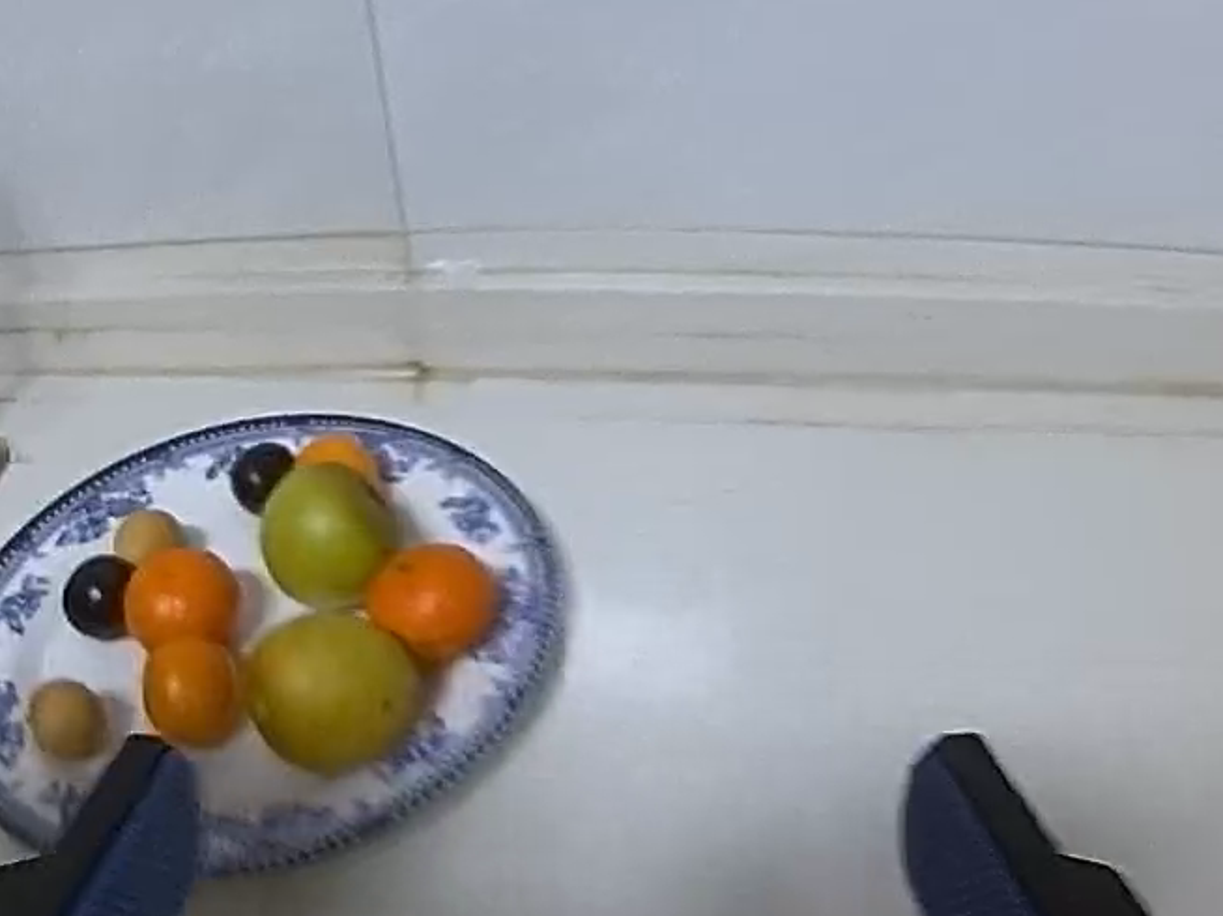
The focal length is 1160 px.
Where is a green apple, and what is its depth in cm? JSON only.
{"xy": [331, 533], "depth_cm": 37.5}
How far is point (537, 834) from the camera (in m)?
0.32
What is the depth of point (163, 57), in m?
0.46
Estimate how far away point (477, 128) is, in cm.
46.1
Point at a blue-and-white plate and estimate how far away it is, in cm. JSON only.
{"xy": [10, 644], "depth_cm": 38.2}
